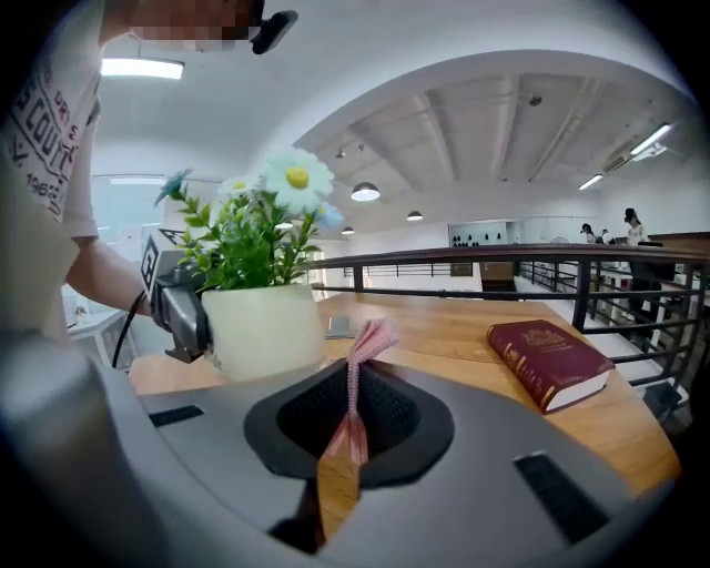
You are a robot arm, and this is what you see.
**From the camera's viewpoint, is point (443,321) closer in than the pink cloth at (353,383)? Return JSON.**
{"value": false}

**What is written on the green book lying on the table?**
The book is dark red, not green.

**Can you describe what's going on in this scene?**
A wooden table stands beside a dark railing in a bright, white-walled indoor space with hanging lamps. A potted plant with daisy-like blooms and a hardcover book rest on the table, and a person in a printed white T-shirt stands at the left. Other people can be seen in the background on the right.

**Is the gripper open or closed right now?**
It looks closed, with a strip of pink fabric at its tip.

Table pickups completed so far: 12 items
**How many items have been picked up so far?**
So far, 12 items have been picked up.

